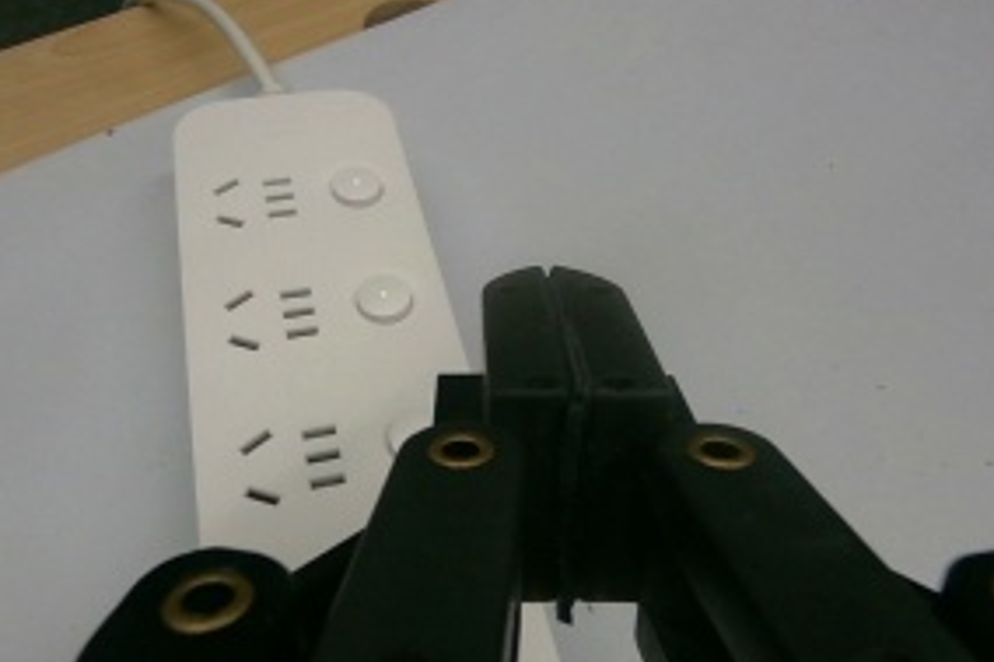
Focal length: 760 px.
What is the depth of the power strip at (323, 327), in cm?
18.9
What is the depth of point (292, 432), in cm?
17.4
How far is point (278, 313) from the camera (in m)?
0.192
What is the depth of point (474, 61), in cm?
31.6
